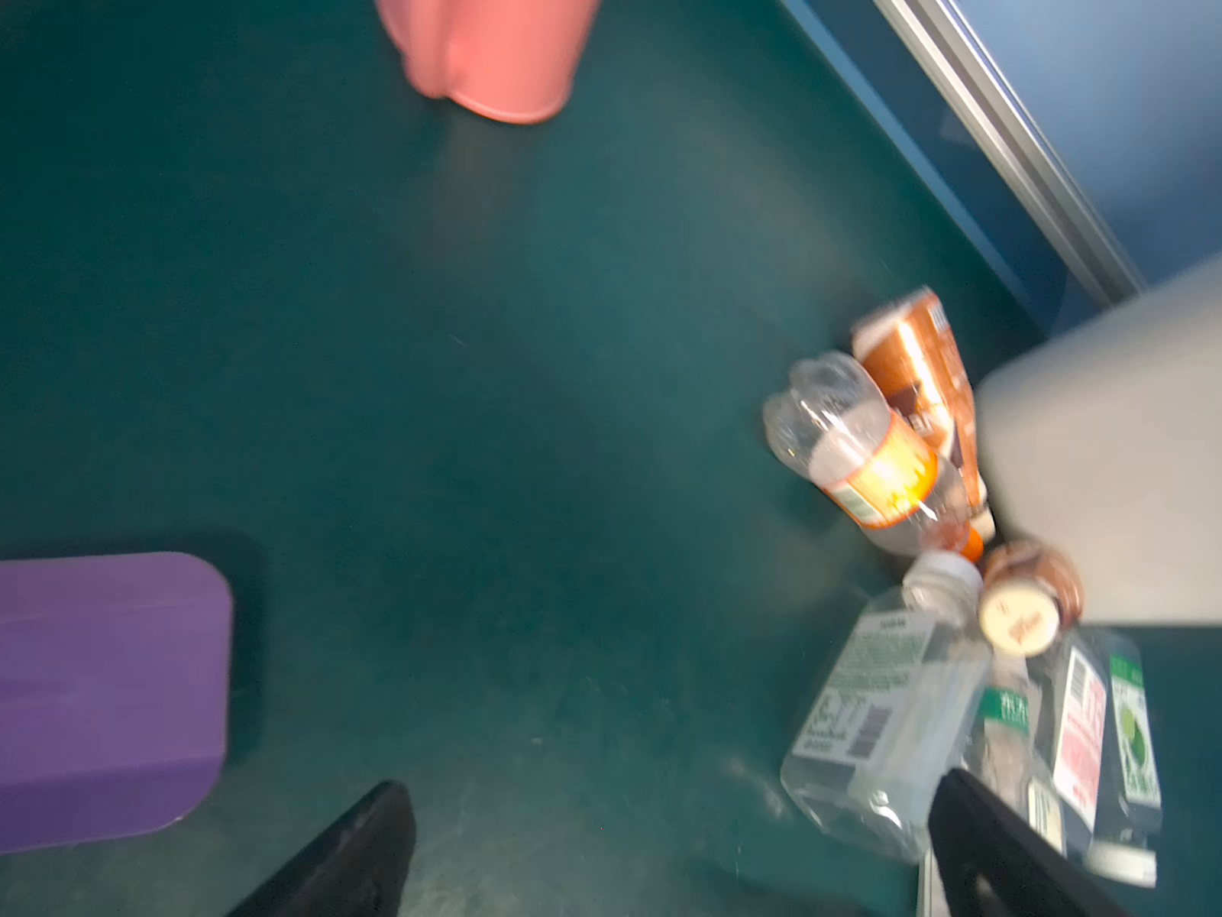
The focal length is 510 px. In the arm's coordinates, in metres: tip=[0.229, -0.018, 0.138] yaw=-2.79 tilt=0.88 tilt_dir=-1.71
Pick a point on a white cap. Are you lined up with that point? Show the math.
White cap: pixel (1016, 613)
Going straight down, the gripper lands at: (500, 722)
Offset right in the picture ≈ 0.225 m
Offset up in the picture ≈ 0.040 m
Picture right, in the arm's axes = (cos(yaw), sin(yaw)) = (cos(-2.79), sin(-2.79)) = (-0.939, -0.344)
Picture up, in the arm's axes = (-sin(yaw), cos(yaw)) = (0.344, -0.939)
Move = offset right × picture right + offset up × picture up = 0.225 × (-0.939, -0.344) + 0.040 × (0.344, -0.939) = (-0.198, -0.115) m
Goal = tip + move = (0.229, -0.018) + (-0.198, -0.115) = (0.031, -0.133) m
Length of the move = √((-0.198)² + (-0.115)²) = 0.229 m
Lined up (within 0.02 m)? 0.229 ≥ 0.02, so no
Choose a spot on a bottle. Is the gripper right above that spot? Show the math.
Bottle: pixel (842, 441)
Going straight down, the gripper lands at: (500, 722)
Offset right in the picture ≈ 0.152 m
Offset up in the picture ≈ 0.122 m
Picture right, in the arm's axes = (cos(yaw), sin(yaw)) = (cos(-2.79), sin(-2.79)) = (-0.939, -0.344)
Picture up, in the arm's axes = (-sin(yaw), cos(yaw)) = (0.344, -0.939)
Move = offset right × picture right + offset up × picture up = 0.152 × (-0.939, -0.344) + 0.122 × (0.344, -0.939) = (-0.101, -0.167) m
Goal = tip + move = (0.229, -0.018) + (-0.101, -0.167) = (0.128, -0.185) m
Length of the move = √((-0.101)² + (-0.167)²) = 0.195 m
Lined up (within 0.02 m)? 0.195 ≥ 0.02, so no
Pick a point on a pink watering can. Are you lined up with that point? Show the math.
Pink watering can: pixel (486, 52)
Going straight down, the gripper lands at: (500, 722)
Offset right in the picture ≈ -0.036 m
Offset up in the picture ≈ 0.262 m
Picture right, in the arm's axes = (cos(yaw), sin(yaw)) = (cos(-2.79), sin(-2.79)) = (-0.939, -0.344)
Picture up, in the arm's axes = (-sin(yaw), cos(yaw)) = (0.344, -0.939)
Move = offset right × picture right + offset up × picture up = -0.036 × (-0.939, -0.344) + 0.262 × (0.344, -0.939) = (0.124, -0.234) m
Goal = tip + move = (0.229, -0.018) + (0.124, -0.234) = (0.353, -0.252) m
Length of the move = √(0.124² + (-0.234)²) = 0.265 m
Lined up (within 0.02 m)? 0.265 ≥ 0.02, so no
